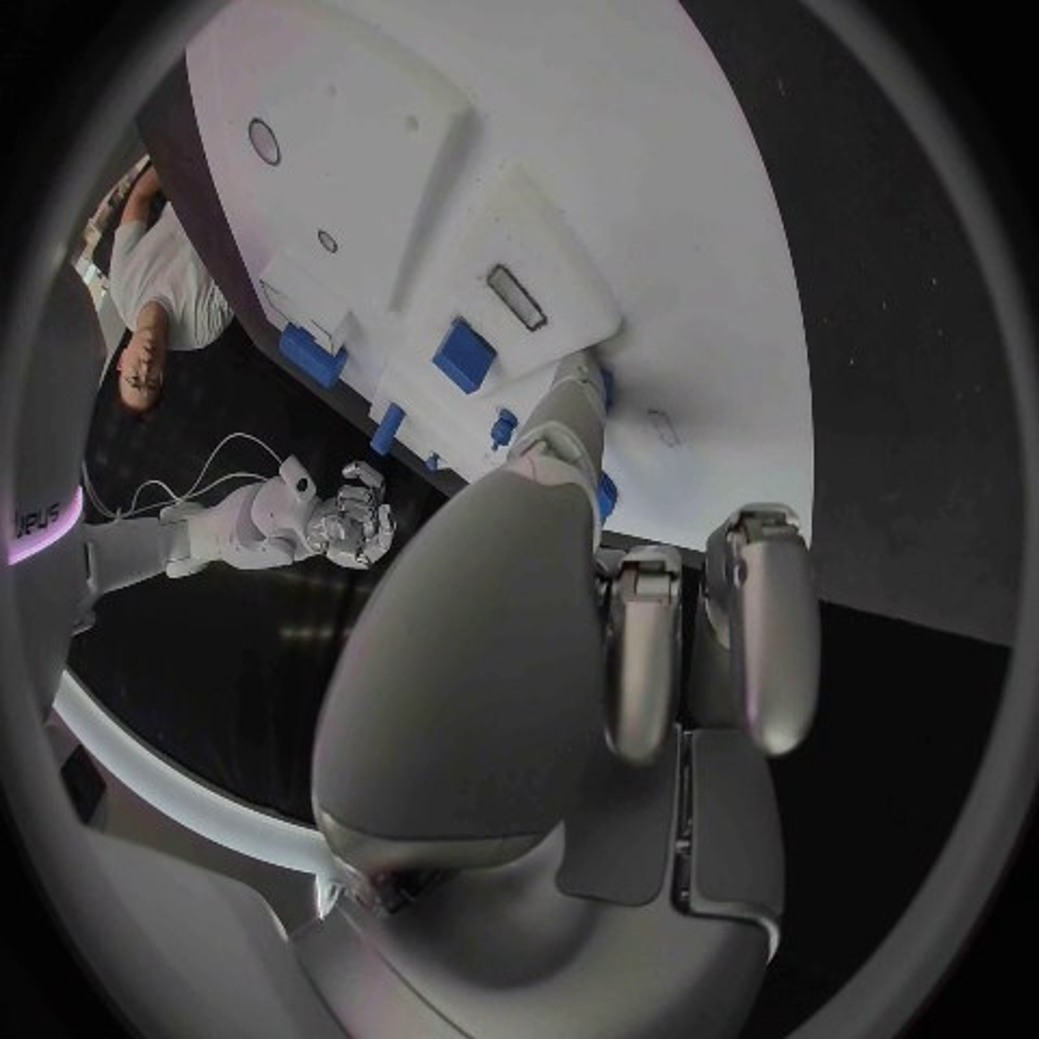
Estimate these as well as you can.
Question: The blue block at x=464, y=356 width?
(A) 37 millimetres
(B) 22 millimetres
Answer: B

